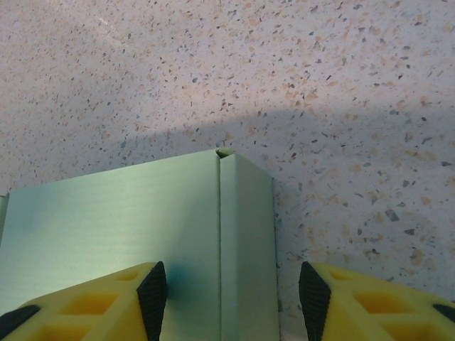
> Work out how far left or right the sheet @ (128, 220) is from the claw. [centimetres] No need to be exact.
4 left
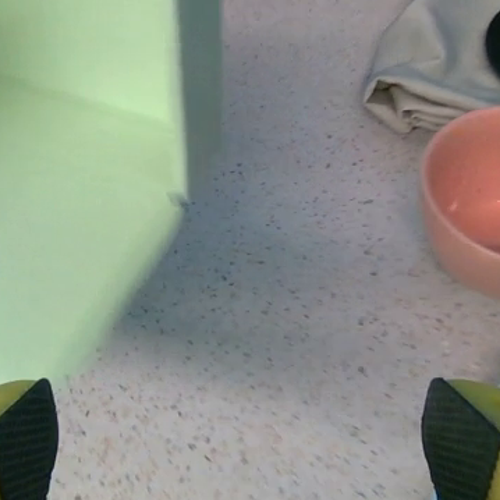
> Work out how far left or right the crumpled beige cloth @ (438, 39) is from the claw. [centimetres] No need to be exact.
16 right
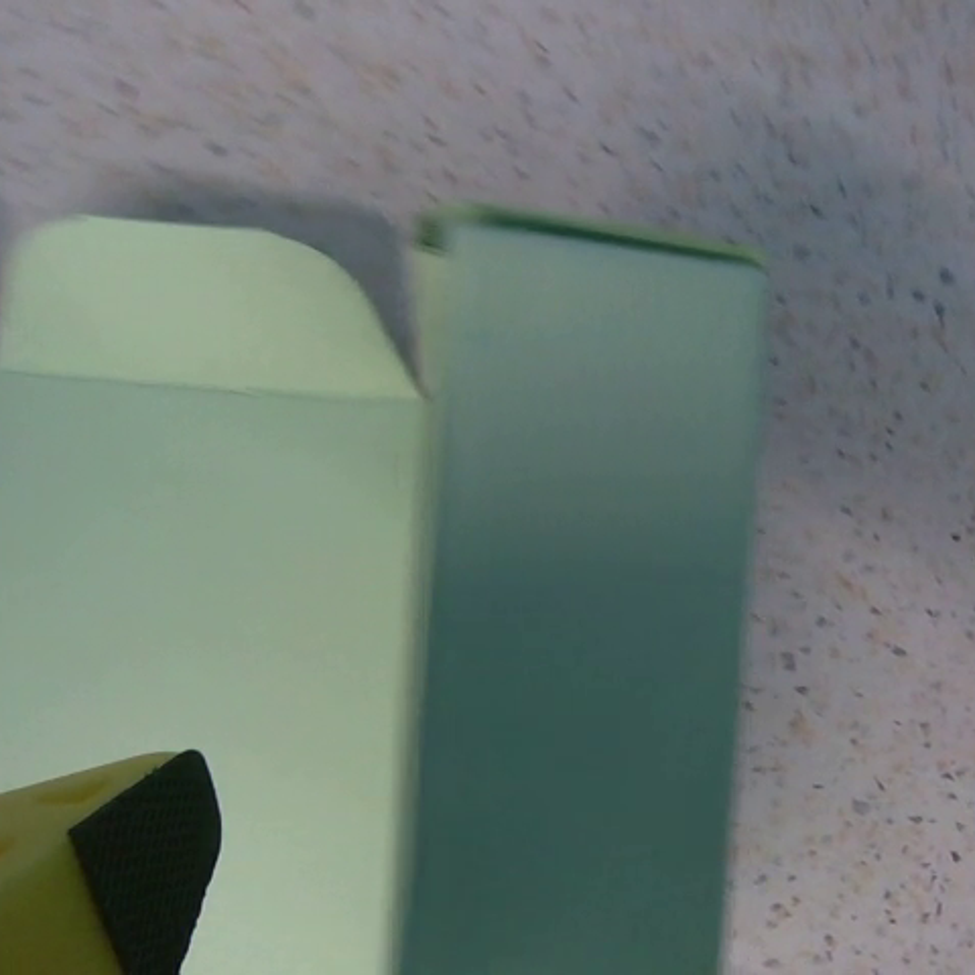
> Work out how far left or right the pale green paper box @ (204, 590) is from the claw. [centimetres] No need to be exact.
9 left
